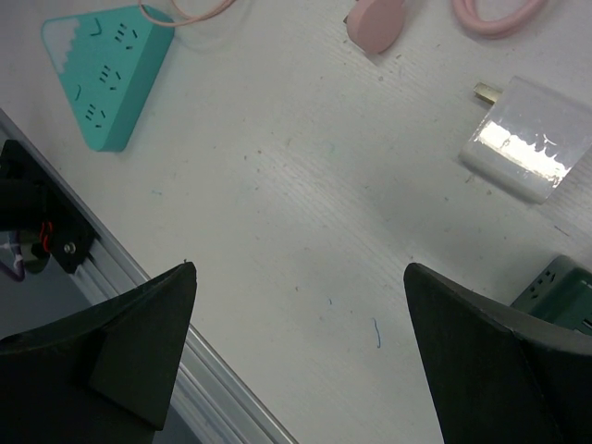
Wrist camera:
Operator: Turning the camera which way, right or left, would succeed in moving the green block seen at 555,286 toward the centre of the frame?
Robot: right
Operator: If you cropped rows off the bottom of the photo one at a time, which of the white adapter or the green block seen at 555,286 would disappear first?
Robot: the green block
